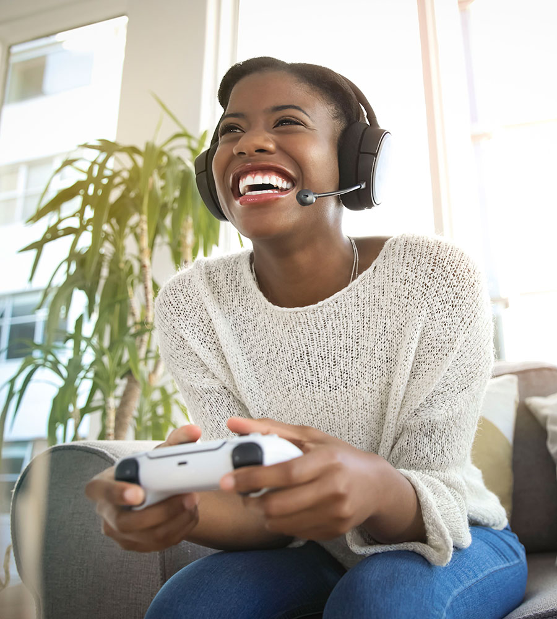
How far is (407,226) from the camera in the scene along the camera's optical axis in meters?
2.23

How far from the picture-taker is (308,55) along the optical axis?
2484 millimetres

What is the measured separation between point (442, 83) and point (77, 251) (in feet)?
4.93

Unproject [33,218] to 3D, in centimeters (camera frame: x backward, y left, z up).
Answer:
(-191, 78, 29)

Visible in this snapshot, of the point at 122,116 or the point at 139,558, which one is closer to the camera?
the point at 139,558

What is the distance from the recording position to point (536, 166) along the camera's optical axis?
2312 millimetres

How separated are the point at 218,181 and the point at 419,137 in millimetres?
1577

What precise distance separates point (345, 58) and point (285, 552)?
6.94 feet

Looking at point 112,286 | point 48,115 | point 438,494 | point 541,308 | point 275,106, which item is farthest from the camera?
point 48,115

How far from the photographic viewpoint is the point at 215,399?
96cm

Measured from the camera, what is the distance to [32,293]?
8.07 ft

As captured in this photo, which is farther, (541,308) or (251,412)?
(541,308)

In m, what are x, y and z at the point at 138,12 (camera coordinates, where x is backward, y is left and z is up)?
(-2.65, 0.61, 1.30)

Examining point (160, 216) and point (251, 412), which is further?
point (160, 216)

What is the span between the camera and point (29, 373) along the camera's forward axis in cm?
174

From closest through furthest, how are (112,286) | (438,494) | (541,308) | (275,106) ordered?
(438,494) → (275,106) → (112,286) → (541,308)

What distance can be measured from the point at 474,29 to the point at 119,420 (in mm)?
2040

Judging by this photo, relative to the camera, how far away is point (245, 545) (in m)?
0.82

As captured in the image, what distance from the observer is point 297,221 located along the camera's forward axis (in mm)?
887

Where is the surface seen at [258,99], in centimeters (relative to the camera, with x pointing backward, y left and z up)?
(-90, 3, 31)

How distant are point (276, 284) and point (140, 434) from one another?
1030 mm

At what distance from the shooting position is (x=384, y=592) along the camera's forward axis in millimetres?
617

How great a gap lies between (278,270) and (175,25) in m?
2.01
